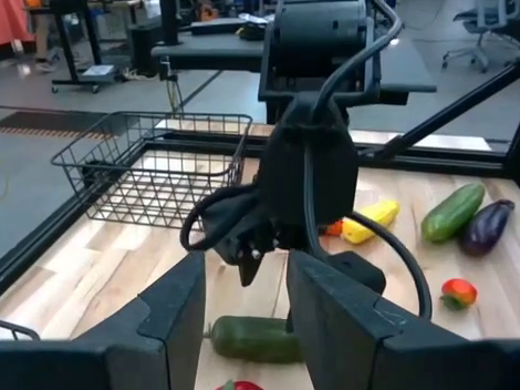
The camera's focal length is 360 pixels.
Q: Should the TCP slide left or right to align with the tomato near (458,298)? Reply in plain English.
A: From what I can see, right.
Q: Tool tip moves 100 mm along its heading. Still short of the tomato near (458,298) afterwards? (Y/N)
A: Y
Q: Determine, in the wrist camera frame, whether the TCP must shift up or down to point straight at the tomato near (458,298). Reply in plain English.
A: Direction: down.
